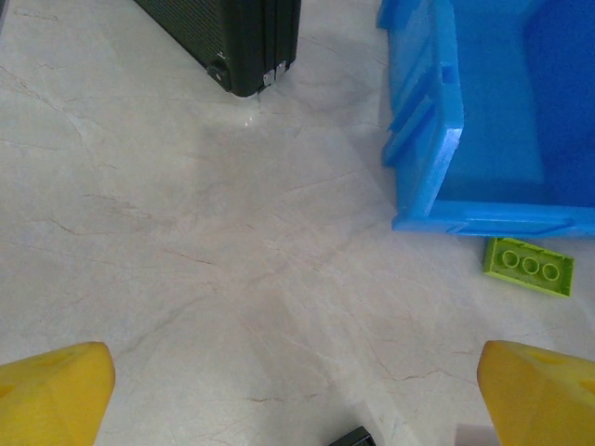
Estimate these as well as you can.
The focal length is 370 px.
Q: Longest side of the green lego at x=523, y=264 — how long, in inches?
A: ~2.6in.
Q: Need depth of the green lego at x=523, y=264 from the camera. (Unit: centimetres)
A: ~27.9cm.
